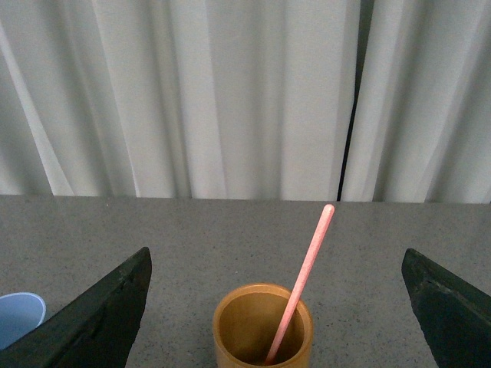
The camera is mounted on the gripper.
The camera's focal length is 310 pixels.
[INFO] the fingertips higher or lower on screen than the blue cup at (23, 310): Higher
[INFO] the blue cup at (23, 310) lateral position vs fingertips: Left: 0.232 metres
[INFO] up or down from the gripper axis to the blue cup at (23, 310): Down
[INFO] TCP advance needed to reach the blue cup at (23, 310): 0.125 metres
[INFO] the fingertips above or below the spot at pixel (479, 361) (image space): Above
